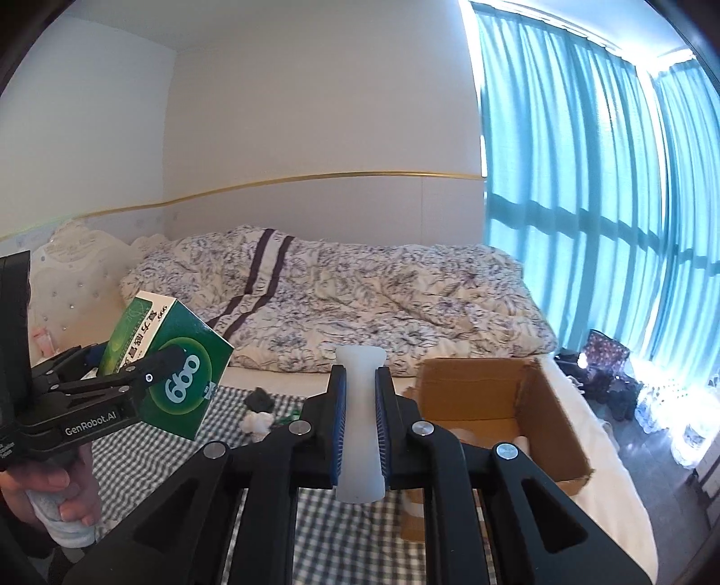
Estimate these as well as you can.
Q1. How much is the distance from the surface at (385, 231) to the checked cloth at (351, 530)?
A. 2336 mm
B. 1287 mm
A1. B

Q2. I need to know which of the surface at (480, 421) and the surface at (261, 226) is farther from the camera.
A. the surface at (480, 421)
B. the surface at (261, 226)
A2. B

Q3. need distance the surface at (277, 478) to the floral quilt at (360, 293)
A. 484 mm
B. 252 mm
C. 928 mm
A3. C

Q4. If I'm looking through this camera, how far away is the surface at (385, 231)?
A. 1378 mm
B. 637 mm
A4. A

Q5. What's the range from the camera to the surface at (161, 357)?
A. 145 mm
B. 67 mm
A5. A

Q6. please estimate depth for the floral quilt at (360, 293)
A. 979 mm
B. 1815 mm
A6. A

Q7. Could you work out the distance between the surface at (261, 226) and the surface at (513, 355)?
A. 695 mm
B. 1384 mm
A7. B

